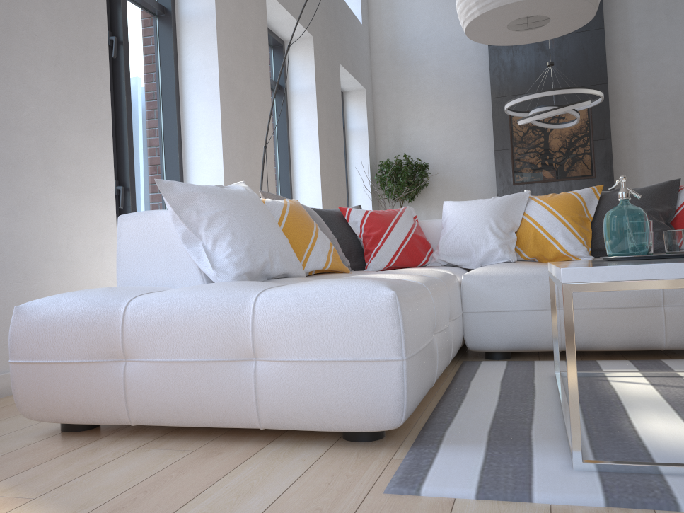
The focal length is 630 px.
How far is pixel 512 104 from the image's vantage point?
21.5 ft

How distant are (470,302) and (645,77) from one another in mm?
7099

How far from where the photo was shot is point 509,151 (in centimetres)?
864

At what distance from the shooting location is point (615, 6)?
855 cm

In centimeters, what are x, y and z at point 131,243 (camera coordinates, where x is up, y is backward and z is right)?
(5, -240, -81)

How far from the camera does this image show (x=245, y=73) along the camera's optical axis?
5143mm

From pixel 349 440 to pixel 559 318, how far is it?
1405mm

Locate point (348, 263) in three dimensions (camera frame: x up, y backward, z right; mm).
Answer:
(-37, -3320, 34)

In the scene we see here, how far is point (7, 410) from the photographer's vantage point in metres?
2.35

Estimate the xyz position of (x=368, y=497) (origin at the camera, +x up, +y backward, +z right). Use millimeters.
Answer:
(-493, -1287, 53)

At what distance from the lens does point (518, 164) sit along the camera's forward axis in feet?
28.2

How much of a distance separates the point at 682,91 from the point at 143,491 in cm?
892

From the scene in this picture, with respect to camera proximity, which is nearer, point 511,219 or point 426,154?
point 511,219

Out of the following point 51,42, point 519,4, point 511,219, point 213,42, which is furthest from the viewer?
point 213,42

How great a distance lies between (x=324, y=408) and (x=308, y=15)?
598 cm

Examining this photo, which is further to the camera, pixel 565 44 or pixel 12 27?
pixel 565 44

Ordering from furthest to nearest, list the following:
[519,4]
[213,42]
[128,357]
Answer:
[213,42] > [519,4] > [128,357]

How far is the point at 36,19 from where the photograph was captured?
292cm

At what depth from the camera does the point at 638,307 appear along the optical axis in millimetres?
2643

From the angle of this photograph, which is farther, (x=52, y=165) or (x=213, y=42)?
(x=213, y=42)

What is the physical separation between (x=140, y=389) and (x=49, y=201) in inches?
61.0

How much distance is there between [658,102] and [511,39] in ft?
21.7

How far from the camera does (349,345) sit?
5.25 feet
